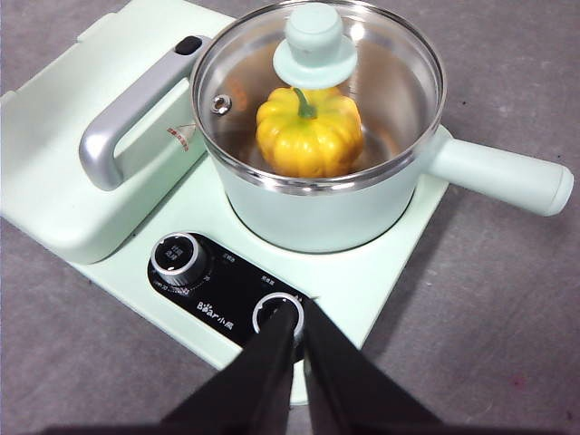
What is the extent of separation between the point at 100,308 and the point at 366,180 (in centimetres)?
25.7

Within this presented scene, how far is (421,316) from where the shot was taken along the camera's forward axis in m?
0.32

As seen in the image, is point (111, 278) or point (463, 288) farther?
point (463, 288)

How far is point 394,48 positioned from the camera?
27.2cm

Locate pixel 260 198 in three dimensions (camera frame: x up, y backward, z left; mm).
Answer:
(11, -244, 22)

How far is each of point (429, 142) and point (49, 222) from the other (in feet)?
0.85

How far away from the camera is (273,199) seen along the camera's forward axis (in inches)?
9.42

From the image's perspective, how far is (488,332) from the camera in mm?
314

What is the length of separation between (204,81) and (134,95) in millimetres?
55

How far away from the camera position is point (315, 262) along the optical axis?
29.3cm

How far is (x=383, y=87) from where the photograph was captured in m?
0.29

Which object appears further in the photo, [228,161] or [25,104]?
[25,104]

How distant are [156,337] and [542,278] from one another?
315 mm

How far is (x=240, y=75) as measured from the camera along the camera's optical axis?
29.2cm

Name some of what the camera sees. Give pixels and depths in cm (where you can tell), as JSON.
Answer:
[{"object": "yellow pumpkin", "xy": [310, 136], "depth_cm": 28.7}, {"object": "steamer", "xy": [326, 213], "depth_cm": 24.4}, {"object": "glass lid", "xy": [381, 82]}]

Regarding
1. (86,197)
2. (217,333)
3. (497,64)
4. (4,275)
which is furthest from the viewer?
(497,64)

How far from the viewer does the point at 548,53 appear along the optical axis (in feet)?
1.50

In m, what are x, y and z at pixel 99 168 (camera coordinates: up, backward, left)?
(0.033, -0.279, 0.134)
